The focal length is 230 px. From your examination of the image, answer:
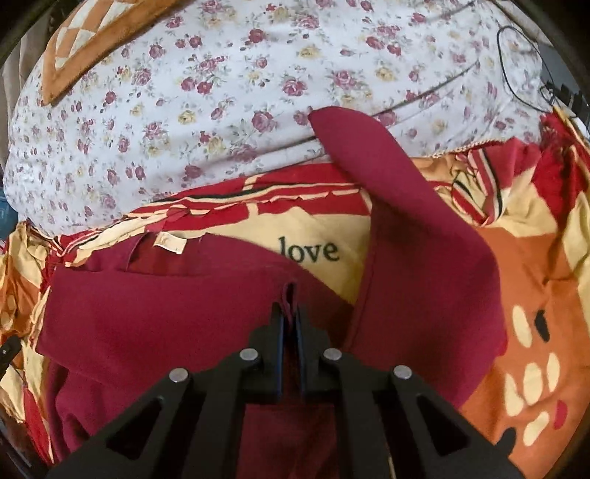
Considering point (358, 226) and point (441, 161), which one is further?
point (441, 161)

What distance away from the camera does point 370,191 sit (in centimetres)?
21.5

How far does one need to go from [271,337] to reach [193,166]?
0.252 metres

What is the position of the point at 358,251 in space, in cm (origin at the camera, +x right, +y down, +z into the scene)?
(5.9, 0.0, 17.7)

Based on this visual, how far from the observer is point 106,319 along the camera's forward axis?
0.523 feet

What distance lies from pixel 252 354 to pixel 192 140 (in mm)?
265

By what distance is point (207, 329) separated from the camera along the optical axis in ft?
0.473

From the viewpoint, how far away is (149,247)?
0.232m

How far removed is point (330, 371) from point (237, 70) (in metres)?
0.315

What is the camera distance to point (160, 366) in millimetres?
127

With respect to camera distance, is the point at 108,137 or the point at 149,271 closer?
the point at 149,271

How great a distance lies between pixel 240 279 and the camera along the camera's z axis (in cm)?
16.6

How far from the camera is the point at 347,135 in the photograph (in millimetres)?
215

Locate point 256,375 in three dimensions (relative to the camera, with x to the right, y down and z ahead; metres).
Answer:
(-0.011, 0.044, 0.073)

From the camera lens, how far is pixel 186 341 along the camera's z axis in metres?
0.140

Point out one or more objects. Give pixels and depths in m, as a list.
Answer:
- maroon garment (177, 310): 0.161 m

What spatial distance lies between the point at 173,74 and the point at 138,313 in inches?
12.31

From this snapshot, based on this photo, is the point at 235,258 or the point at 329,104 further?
the point at 329,104
